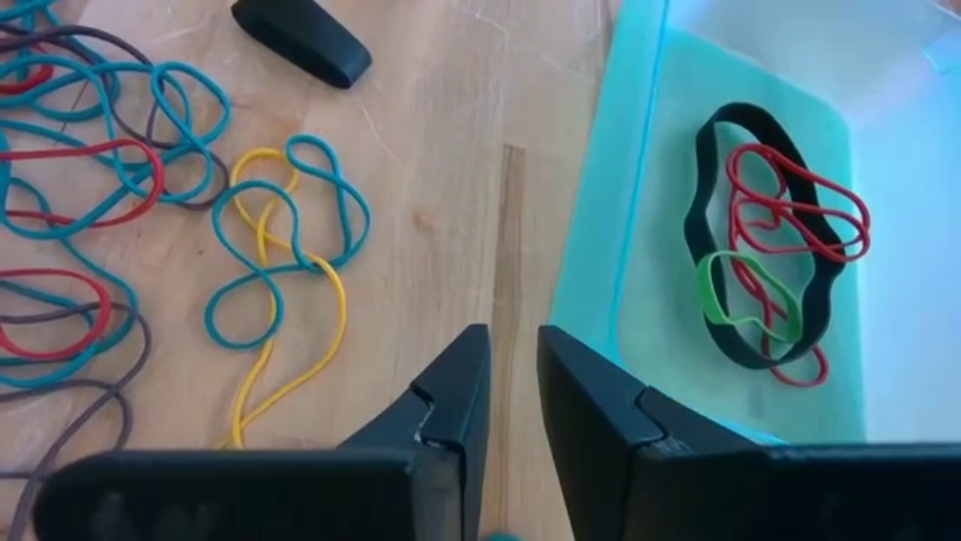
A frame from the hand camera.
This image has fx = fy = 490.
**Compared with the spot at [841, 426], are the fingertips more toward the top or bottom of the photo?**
top

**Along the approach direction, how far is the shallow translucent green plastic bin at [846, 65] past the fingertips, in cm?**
21.9cm

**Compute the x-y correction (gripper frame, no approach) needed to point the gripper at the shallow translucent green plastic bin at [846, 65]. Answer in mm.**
210mm right, 67mm up

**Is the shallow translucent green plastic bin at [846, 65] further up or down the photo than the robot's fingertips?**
up

